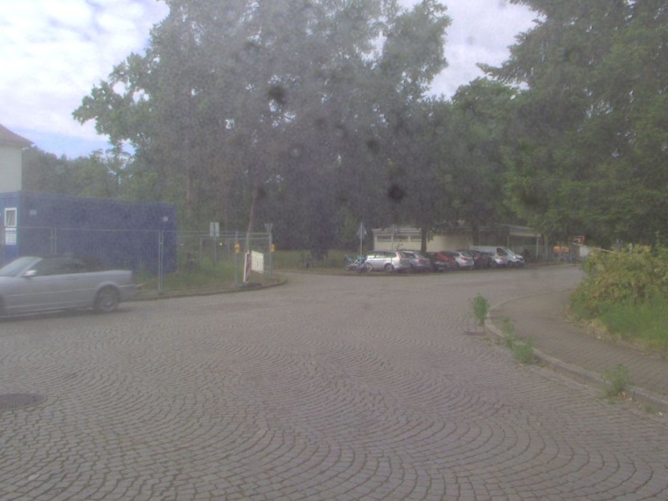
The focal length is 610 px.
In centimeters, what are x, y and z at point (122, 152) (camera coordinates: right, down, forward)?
(-2504, -1127, 7307)

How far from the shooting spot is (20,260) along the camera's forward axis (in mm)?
19173

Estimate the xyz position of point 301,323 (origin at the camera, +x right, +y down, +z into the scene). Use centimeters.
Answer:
(-67, 145, 1266)

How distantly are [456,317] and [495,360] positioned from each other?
5.72 metres

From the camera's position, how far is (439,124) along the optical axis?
174 feet

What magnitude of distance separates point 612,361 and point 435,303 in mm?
9573

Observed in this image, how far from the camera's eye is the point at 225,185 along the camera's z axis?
130 feet

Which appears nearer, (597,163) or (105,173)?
(597,163)

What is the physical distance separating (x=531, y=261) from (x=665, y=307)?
61402 millimetres

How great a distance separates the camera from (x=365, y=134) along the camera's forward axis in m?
40.5

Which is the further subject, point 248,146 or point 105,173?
point 105,173

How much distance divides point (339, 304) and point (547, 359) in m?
8.88

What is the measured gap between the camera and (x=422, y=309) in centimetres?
1628

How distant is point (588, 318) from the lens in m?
12.0

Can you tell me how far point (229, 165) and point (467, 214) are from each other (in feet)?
99.7

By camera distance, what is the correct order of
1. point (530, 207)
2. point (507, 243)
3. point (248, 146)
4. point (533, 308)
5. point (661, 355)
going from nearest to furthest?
point (661, 355) → point (533, 308) → point (530, 207) → point (248, 146) → point (507, 243)

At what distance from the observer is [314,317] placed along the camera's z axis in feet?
45.6

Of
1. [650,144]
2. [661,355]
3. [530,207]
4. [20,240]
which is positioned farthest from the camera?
[20,240]

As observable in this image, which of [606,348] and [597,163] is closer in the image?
[606,348]

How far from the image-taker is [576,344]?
10.0m

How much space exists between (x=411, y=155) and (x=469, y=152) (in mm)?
5847

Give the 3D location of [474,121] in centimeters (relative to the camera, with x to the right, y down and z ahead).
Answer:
(1370, -1208, 5919)

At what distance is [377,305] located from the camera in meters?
17.2
